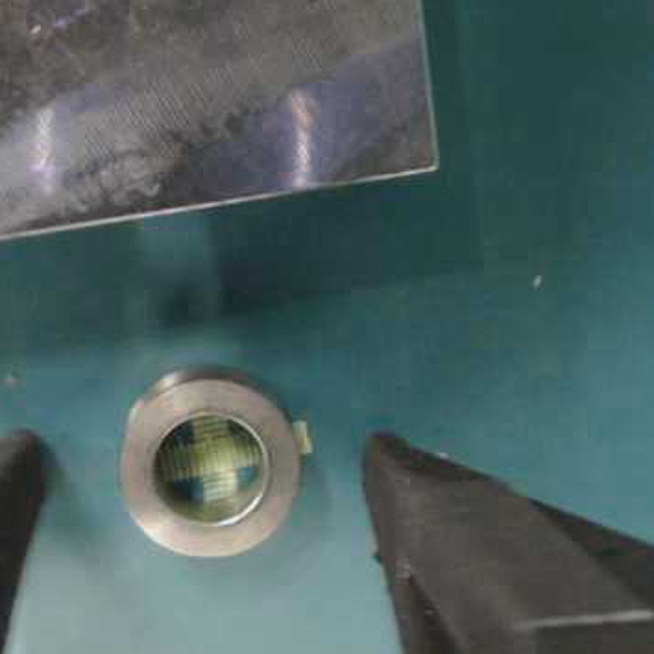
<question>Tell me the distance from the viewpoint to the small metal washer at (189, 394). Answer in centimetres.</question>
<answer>Roughly 16.3 centimetres.</answer>
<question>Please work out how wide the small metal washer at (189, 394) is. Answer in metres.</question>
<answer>Roughly 0.025 metres.</answer>
